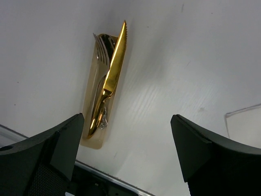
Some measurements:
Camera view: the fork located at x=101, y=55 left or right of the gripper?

Left

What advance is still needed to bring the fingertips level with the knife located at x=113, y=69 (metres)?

0.112m

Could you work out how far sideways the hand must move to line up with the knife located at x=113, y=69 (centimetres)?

Left by 2.2cm

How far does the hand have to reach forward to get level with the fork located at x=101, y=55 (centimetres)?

13.1cm

